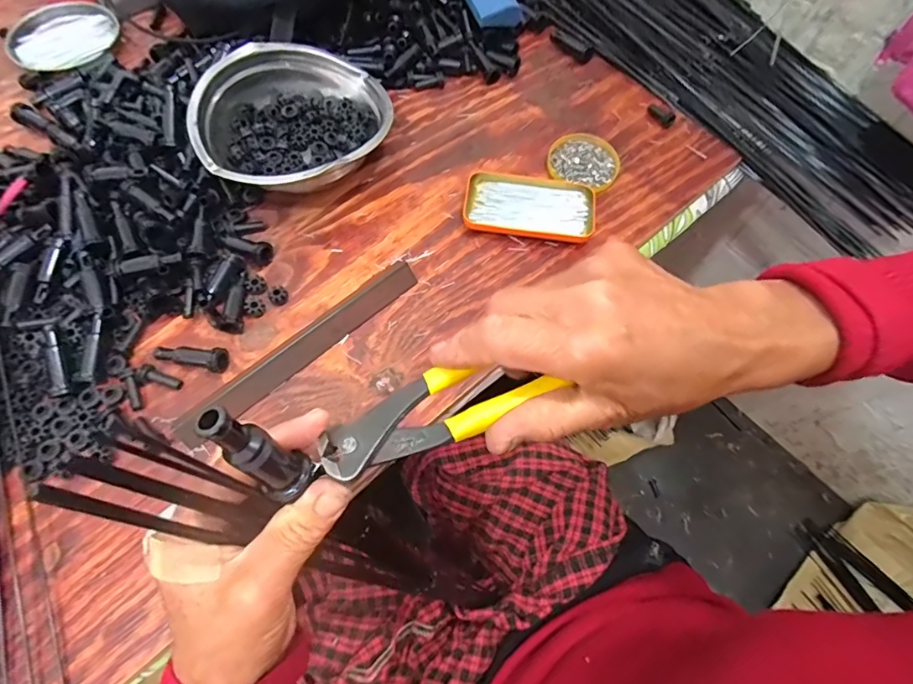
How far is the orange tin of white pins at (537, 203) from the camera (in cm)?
54.9
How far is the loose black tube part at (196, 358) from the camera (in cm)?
45.9
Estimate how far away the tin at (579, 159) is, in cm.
58.7
